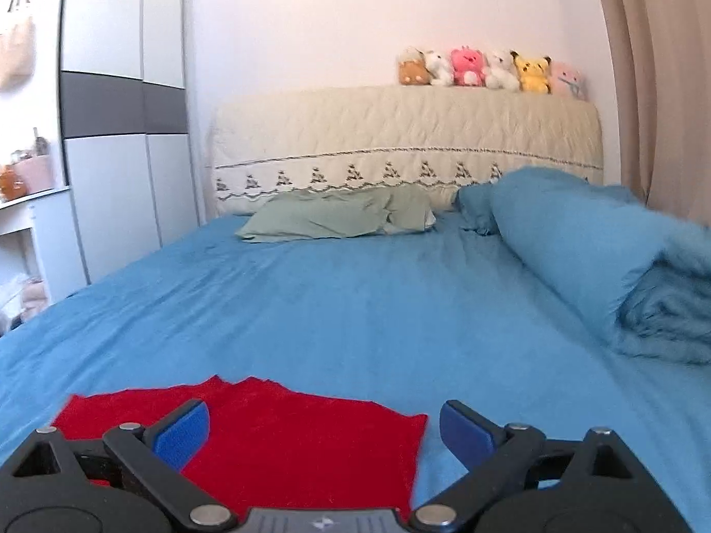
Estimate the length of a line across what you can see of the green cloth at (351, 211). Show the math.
Actual size ≈ 61.7 cm
Opposite edges: (251, 218), (430, 207)
Apparent size = √((430 − 251)² + (218 − 207)²) = 179 px
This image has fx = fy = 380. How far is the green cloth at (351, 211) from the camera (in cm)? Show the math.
Distance = focal length × actual size ÷ apparent size = 380 × 61.7 ÷ 179 = 131.0 cm
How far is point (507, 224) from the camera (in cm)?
90.1
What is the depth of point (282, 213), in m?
1.27
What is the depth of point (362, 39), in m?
1.39
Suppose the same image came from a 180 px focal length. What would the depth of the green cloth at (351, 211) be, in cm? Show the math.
Distance = focal length × actual size ÷ apparent size = 180 × 61.7 ÷ 179 = 62.0 cm
